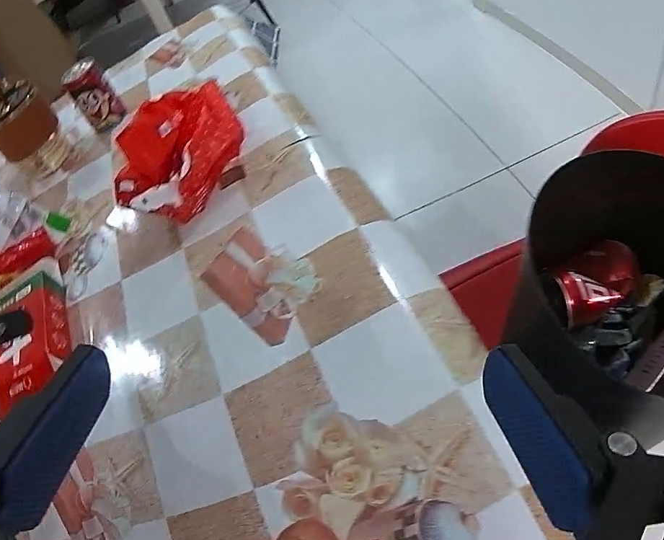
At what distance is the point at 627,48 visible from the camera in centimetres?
88.1

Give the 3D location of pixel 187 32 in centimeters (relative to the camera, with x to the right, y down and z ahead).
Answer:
(-21.4, -35.4, 57.4)

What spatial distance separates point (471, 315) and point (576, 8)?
1.048m

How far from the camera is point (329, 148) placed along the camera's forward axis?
0.366 meters

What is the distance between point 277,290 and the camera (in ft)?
0.978

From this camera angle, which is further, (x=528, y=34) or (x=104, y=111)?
(x=528, y=34)

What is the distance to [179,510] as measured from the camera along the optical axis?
23.0cm

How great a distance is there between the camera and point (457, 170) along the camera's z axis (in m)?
1.046

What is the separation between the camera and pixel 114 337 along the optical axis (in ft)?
1.020

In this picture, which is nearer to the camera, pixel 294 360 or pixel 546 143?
pixel 294 360

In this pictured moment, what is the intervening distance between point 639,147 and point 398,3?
60.48 inches

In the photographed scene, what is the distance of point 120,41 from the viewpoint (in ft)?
6.744

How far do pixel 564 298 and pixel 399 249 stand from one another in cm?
14.3

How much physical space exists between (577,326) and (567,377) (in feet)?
0.354

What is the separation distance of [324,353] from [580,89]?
1258 millimetres

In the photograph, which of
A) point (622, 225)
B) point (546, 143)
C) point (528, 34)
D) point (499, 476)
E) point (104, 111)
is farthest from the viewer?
point (528, 34)

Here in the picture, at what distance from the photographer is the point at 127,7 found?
2409 millimetres

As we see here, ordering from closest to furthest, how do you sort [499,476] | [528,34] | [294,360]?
[499,476], [294,360], [528,34]

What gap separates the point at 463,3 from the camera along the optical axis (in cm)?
147.0

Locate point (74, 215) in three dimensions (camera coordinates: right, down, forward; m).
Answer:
(-0.267, -0.051, 0.405)

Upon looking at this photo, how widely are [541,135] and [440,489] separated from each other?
1.075 m

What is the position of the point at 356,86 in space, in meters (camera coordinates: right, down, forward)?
(0.084, -0.573, 1.313)

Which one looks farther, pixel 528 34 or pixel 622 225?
pixel 528 34
